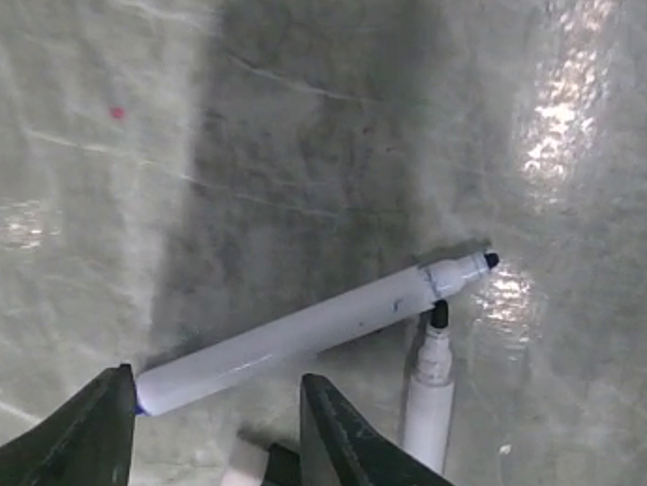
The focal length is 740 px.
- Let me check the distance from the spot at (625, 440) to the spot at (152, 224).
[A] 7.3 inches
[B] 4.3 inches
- B
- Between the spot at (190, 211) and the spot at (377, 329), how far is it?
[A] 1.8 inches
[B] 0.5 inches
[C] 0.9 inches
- A
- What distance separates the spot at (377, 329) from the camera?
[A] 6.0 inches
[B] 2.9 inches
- A
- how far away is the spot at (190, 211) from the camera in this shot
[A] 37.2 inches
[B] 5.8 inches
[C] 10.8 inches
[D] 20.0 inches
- B
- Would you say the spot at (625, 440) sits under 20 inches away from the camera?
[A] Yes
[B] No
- A
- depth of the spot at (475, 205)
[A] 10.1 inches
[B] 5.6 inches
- B
